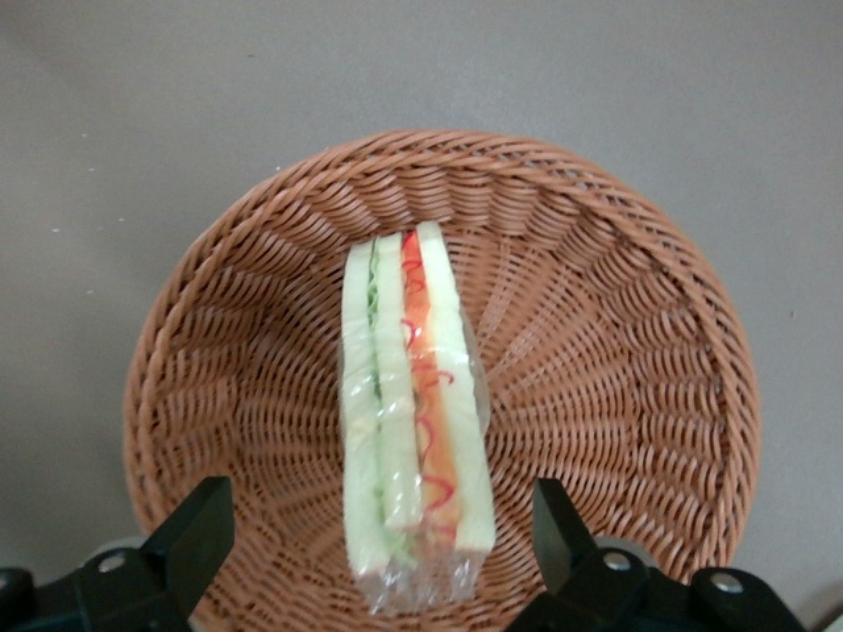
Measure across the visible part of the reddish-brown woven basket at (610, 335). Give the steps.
Physical size ≈ 28.3 cm
Edge pixels: (127, 383), (753, 378)
Size in pixels = √((753 - 127)² + (383 - 378)²) = 626 px
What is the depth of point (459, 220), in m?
0.254
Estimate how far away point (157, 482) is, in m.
0.242
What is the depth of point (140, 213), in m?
0.272
